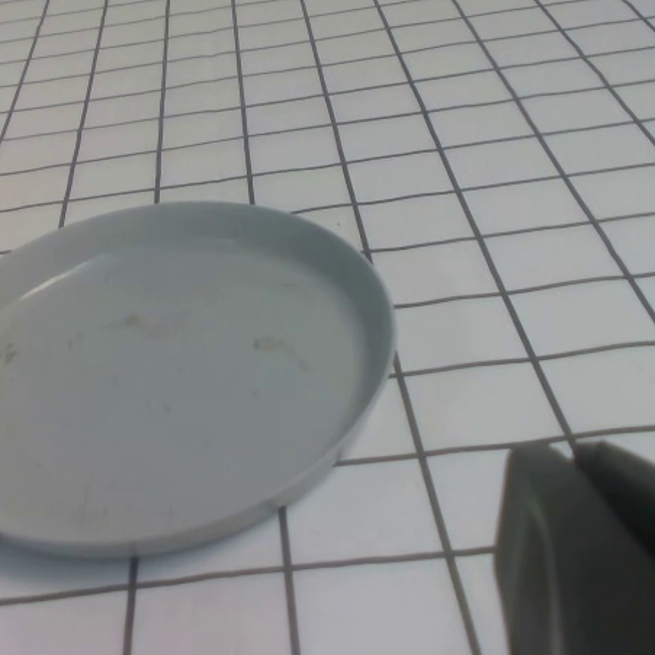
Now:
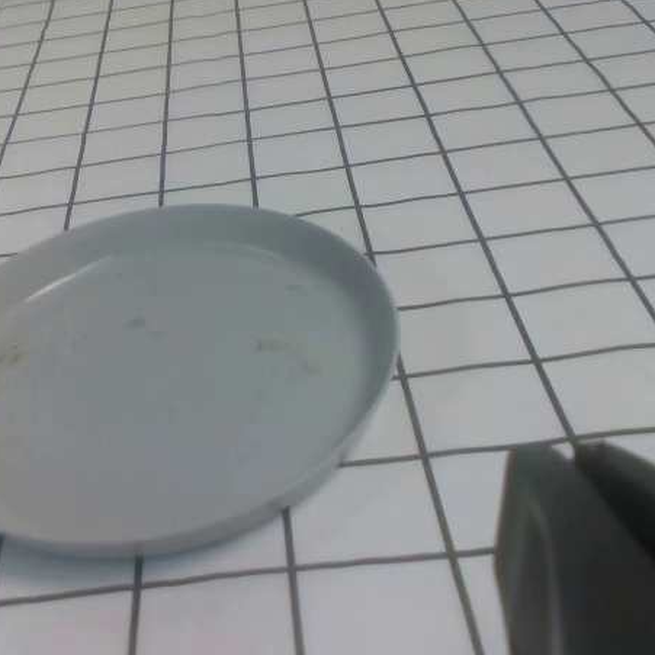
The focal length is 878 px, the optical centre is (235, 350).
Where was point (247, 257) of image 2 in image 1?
[243, 255]
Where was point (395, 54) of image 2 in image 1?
[392, 51]
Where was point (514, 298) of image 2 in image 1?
[511, 296]
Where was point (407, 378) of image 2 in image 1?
[404, 376]
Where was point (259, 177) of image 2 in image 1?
[255, 175]
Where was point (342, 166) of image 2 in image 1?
[338, 163]
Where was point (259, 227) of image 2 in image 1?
[255, 224]
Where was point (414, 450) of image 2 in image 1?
[411, 449]
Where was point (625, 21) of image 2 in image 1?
[622, 17]
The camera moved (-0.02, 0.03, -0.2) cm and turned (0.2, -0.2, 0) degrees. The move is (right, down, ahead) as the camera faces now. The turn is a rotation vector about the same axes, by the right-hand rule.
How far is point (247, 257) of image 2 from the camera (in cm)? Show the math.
Match in image 1: (243, 255)
Lens distortion: small
Corrected for the turn = (243, 255) rotated by (-0.2, 0.2, 0) degrees = (246, 258)
Disparity in x = 246 − 247 = -1 px, too small to triangulate
Depth by eye ≈ 41.1 cm
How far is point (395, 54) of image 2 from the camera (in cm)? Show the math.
Match in image 1: (392, 51)
Lens distortion: small
Corrected for the turn = (392, 51) rotated by (-0.2, 0.2, 0) degrees = (395, 54)
Disparity in x = 395 − 395 = 0 px, too small to triangulate
Depth by eye ≈ 57.2 cm
